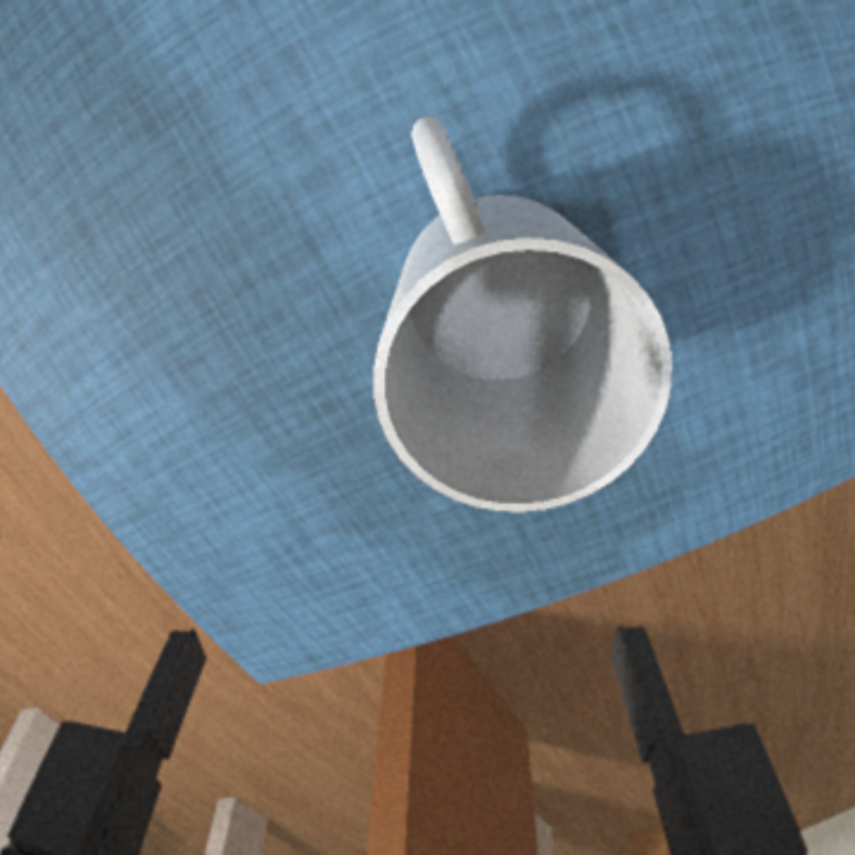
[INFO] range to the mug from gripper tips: 6.5 inches
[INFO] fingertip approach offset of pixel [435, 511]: 6.7 inches
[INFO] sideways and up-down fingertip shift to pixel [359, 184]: Left 0.9 inches, then up 3.3 inches
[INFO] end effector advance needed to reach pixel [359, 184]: 6.3 inches
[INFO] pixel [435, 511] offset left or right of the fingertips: Right 0.2 inches
